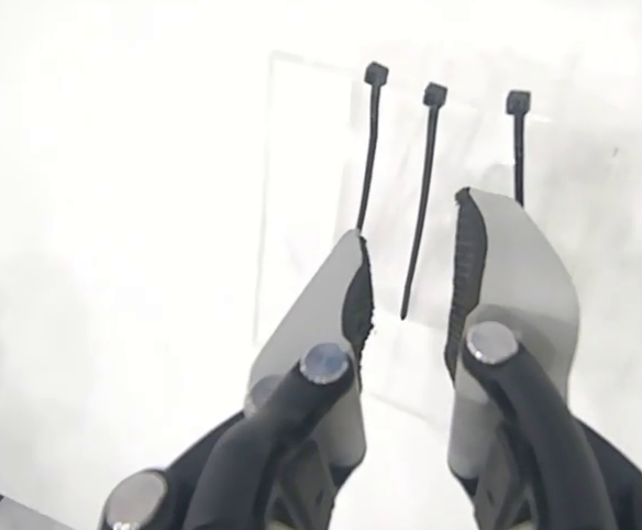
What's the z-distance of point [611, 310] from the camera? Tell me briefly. Point [611, 310] sits about 14.3 centimeters away.
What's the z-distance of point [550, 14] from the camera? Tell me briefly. Point [550, 14] sits about 12.2 centimeters away.
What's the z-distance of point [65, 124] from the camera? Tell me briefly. Point [65, 124] sits about 24.1 centimeters away.
